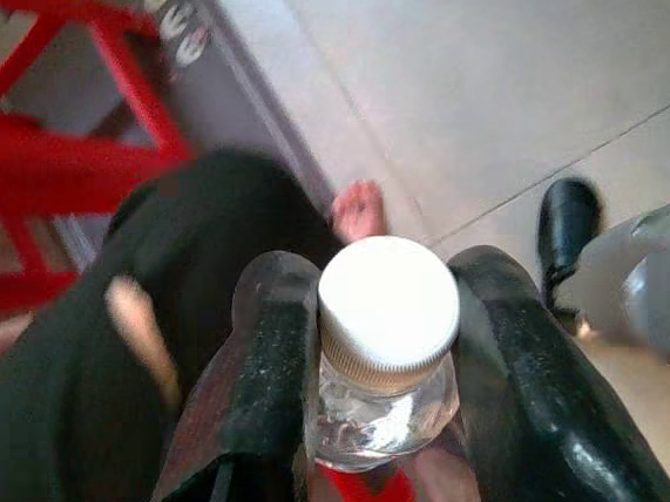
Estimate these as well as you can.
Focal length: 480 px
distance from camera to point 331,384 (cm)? Looks like 10.0 centimeters.
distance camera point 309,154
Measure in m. Close to 0.713 meters.
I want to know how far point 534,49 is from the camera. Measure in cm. 59.0 centimeters, roughly.
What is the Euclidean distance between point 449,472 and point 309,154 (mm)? It's about 488 millimeters.
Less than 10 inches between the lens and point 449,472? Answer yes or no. no
